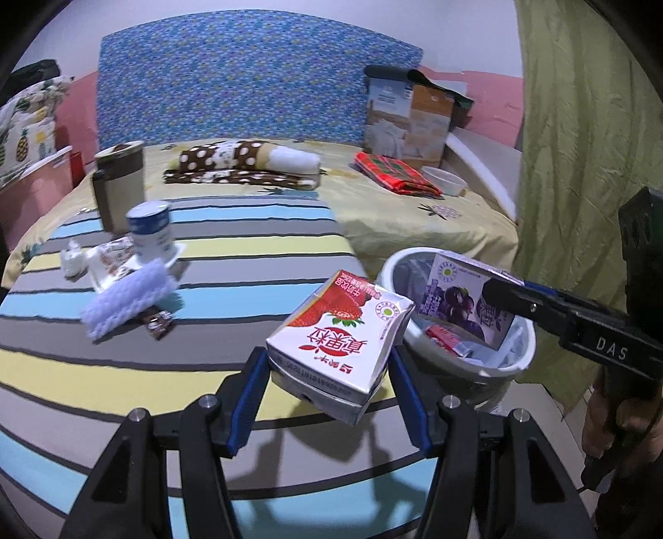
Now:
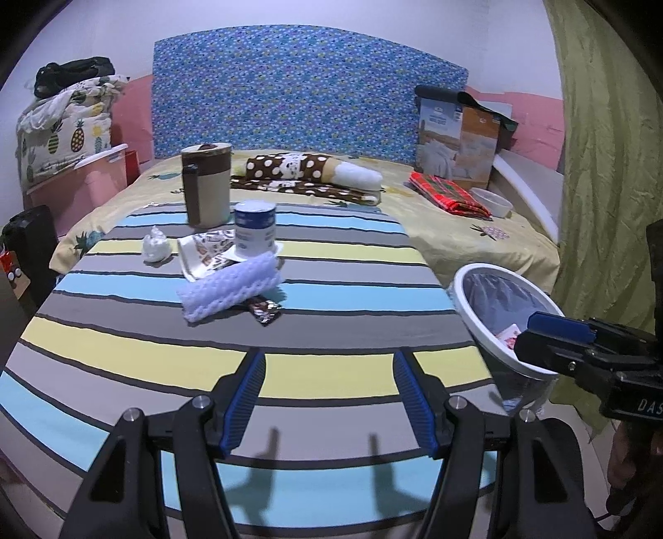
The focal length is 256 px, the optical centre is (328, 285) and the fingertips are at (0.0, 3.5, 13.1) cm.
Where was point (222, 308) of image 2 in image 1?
[117, 323]
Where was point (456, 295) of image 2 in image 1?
[383, 286]
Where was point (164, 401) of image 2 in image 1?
[74, 423]
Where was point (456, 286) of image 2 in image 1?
[385, 275]
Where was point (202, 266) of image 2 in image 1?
[109, 277]
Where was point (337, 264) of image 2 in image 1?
[245, 261]
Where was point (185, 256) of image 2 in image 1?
[93, 269]
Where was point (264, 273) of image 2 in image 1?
[153, 283]
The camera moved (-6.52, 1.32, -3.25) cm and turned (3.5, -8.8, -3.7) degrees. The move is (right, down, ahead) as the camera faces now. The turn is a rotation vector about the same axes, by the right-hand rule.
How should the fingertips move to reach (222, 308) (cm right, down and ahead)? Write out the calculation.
In image 1: (117, 323)
Lens distortion: too large to triangulate
Depth by eye ≈ 23.5 cm
Right of the camera ≈ -10.4 cm
Down from the camera ≈ 2.2 cm
Offset = (right, down, depth) - fingertips = (-10.4, 2.2, 23.5) - (0.0, 3.5, 13.1) = (-10.4, -1.3, 10.4) cm
Between the fingers? no
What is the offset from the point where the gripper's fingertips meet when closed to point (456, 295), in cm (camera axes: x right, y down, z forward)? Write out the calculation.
In image 1: (383, 286)
Lens distortion: too large to triangulate
Depth by eye ≈ 31.3 cm
Right of the camera ≈ 17.2 cm
Down from the camera ≈ 1.4 cm
Offset = (right, down, depth) - fingertips = (17.2, 1.4, 31.3) - (0.0, 3.5, 13.1) = (17.2, -2.1, 18.2) cm
Between the fingers? no
